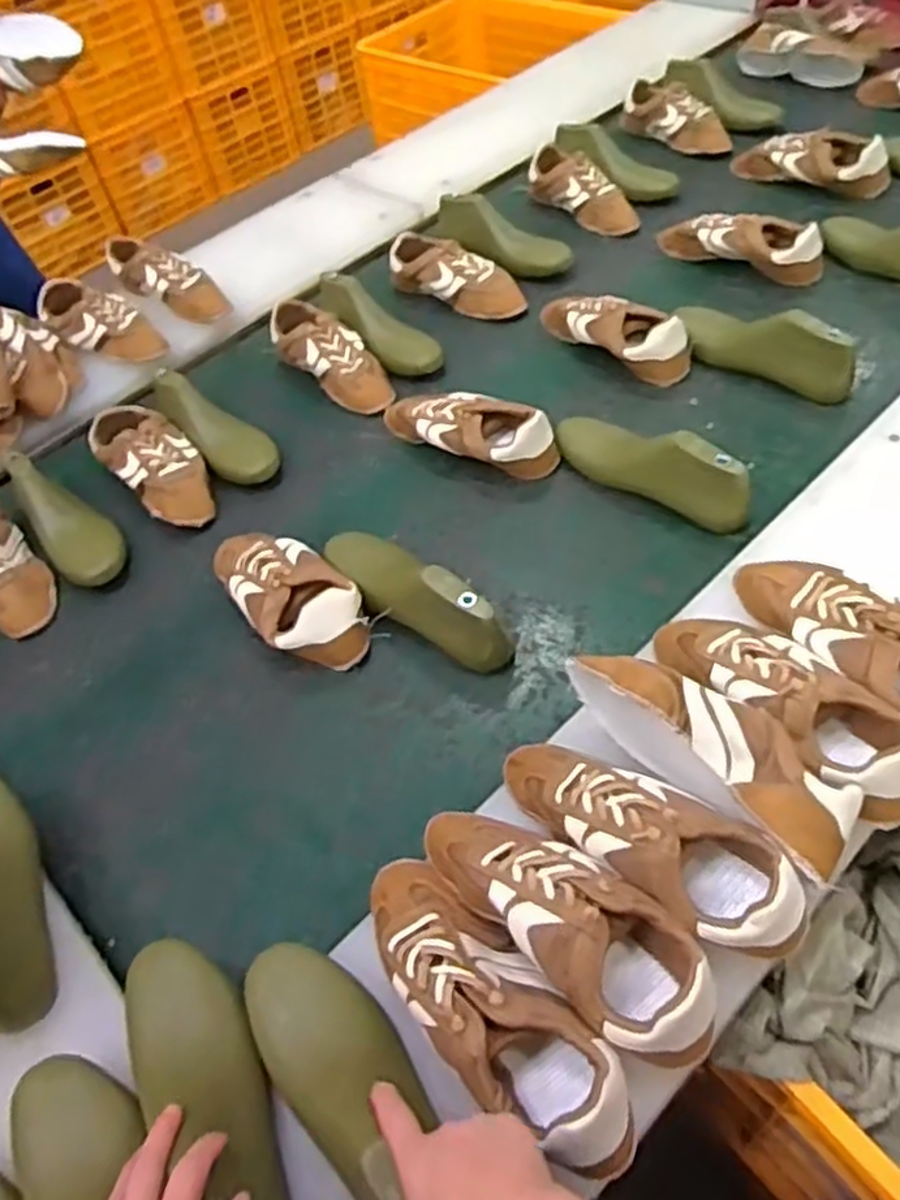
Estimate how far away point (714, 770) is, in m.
0.631
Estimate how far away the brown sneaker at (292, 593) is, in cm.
92.2
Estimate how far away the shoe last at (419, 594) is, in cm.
89.0
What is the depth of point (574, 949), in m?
0.572
